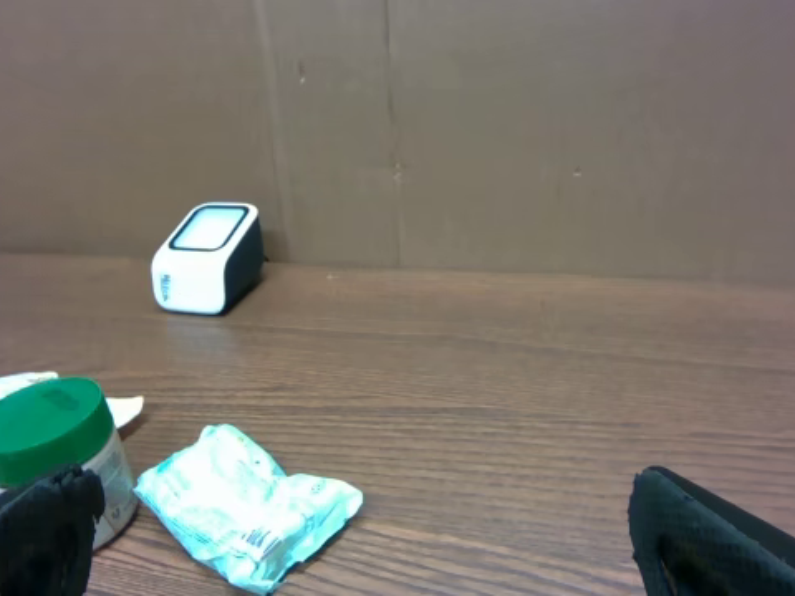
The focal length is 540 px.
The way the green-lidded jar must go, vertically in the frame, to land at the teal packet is down.
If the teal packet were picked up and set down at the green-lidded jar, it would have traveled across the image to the left.
